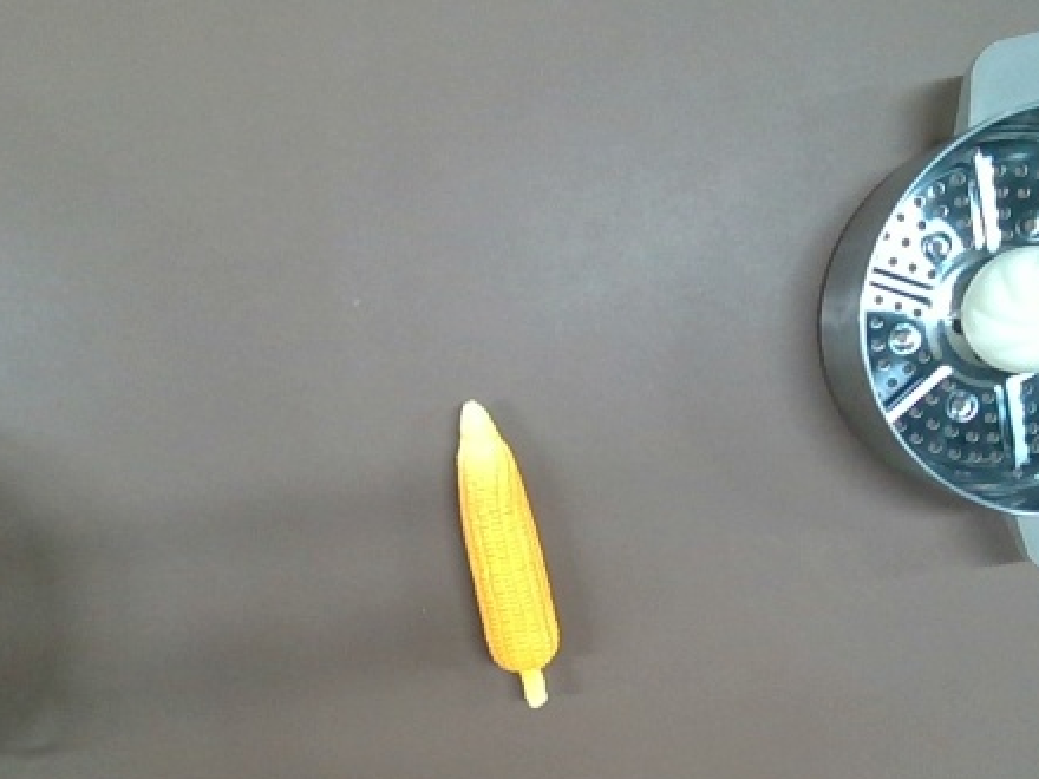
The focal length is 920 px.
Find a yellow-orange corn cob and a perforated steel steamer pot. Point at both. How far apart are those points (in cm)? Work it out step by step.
Yellow-orange corn cob: at (511, 563), depth ≈ 57.5 cm
Perforated steel steamer pot: at (1026, 180), depth ≈ 57.5 cm
Difference in the image plane ≈ 40.7 cm
Depth difference = 57.5 − 57.5 = 0.0 cm
Distance = √(difference in the image plane² + depth difference²) = √(40.7² + 0.0²) = 40.7 cm
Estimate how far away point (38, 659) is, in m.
0.643
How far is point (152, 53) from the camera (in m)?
0.571
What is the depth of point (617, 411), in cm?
60.7
